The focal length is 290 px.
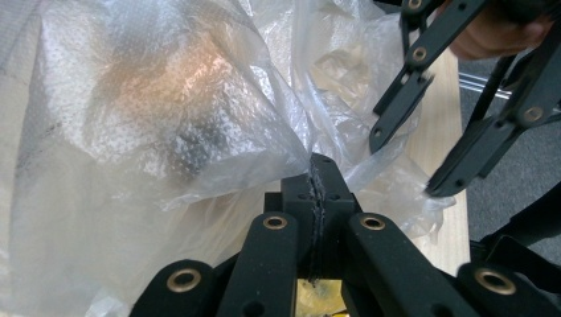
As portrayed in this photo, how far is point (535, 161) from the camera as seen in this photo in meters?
0.990

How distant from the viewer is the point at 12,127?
25.2cm

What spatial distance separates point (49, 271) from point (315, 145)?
207 mm

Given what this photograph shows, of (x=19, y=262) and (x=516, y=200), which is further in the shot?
(x=516, y=200)

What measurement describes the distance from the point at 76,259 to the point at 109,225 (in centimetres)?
3.4

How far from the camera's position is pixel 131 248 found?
0.202m

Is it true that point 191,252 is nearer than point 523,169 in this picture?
Yes

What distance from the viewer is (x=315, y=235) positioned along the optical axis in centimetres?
8.3

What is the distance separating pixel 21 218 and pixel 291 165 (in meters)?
0.220

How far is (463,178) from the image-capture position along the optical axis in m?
0.124

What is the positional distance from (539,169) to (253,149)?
4.053 feet

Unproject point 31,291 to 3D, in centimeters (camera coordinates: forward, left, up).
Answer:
(19.5, 17.0, -9.1)

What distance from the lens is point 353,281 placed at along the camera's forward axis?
74 millimetres

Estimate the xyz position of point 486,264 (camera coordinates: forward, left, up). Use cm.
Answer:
(6.0, -4.3, -2.3)

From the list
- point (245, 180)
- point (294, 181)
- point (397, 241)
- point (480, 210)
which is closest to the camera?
point (397, 241)

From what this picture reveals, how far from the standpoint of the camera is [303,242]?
3.23 inches

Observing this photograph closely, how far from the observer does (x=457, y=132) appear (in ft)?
0.877
